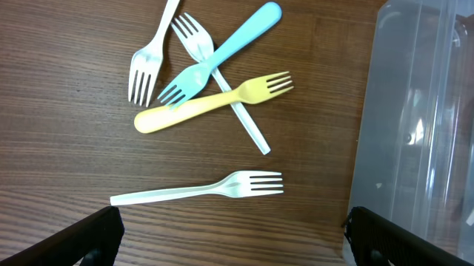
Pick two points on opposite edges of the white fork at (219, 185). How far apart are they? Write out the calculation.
Real size ≈ 16.9 cm
Opposite edges: (111, 196), (281, 180)
Size in the image = √((281 − 111)² + (196 − 180)²) = 171 px
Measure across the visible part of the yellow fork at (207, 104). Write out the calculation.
Real size ≈ 16.5 cm
Opposite edges: (136, 126), (291, 80)
Size in the image = √((291 − 136)² + (126 − 80)²) = 162 px
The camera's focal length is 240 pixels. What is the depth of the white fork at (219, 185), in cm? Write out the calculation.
Distance from the camera = focal length × real size ÷ size in the image = 240 × 16.9 ÷ 171 = 23.7 cm
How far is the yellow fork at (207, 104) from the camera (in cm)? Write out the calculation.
Distance from the camera = focal length × real size ÷ size in the image = 240 × 16.5 ÷ 162 = 24.4 cm
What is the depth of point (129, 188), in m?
0.234
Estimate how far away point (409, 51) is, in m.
0.267
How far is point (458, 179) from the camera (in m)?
0.268
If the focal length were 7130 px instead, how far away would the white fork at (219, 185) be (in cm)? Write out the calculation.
Distance from the camera = focal length × real size ÷ size in the image = 7130 × 16.9 ÷ 171 = 704.7 cm
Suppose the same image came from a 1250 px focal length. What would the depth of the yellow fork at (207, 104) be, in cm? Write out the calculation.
Distance from the camera = focal length × real size ÷ size in the image = 1250 × 16.5 ÷ 162 = 127.3 cm
